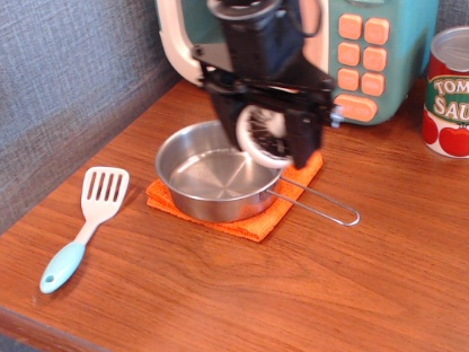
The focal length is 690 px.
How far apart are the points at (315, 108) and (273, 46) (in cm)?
4.4
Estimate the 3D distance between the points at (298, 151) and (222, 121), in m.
0.06
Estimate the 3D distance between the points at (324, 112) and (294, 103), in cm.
1.9
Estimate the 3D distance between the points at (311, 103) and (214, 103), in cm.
7.1
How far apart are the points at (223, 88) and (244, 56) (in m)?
0.04
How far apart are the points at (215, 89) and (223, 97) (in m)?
0.007
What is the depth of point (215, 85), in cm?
43.8
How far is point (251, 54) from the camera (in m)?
0.40
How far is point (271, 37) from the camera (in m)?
0.40
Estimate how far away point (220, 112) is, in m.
0.45
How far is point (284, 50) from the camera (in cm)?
41.3
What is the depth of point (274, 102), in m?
0.43
